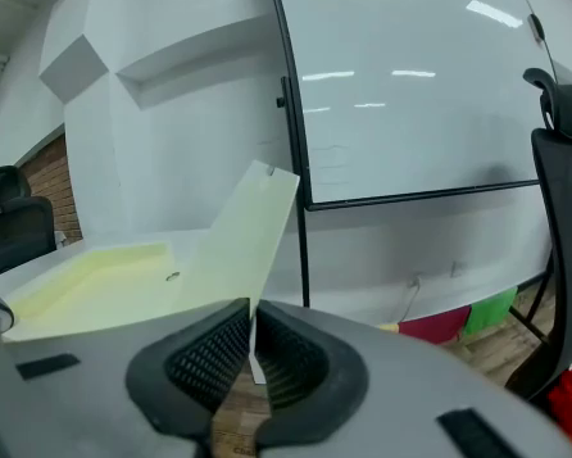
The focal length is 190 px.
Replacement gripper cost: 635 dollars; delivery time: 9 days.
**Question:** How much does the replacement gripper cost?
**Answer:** 635 dollars

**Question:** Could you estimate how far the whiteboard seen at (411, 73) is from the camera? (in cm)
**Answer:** 34.7 cm

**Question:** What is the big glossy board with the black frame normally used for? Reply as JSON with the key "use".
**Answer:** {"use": "writing and drawing with dry-erase markers"}

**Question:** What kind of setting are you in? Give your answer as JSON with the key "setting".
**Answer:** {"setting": "an indoor room, like an office or workspace"}

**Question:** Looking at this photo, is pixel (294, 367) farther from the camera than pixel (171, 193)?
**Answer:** no

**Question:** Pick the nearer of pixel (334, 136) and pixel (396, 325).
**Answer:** pixel (334, 136)

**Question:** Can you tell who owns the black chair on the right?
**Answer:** No, the photo can't show that.

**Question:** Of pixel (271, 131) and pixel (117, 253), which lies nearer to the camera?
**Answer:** pixel (117, 253)

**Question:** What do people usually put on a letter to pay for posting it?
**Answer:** A postage stamp

